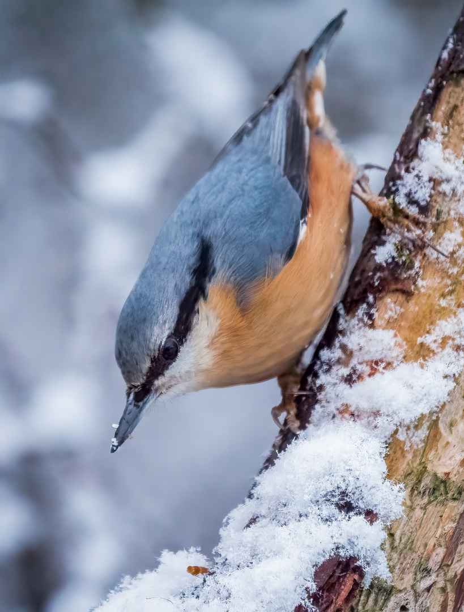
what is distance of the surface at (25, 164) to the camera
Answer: 25.4 centimeters
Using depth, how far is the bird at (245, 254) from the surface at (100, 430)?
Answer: 10.3 centimeters
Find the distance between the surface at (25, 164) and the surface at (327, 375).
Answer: 14.9 centimeters
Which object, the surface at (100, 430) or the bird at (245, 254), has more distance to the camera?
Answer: The surface at (100, 430)
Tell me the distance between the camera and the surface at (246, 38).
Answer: 25.4 centimeters
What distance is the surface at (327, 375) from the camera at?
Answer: 17.1 centimeters
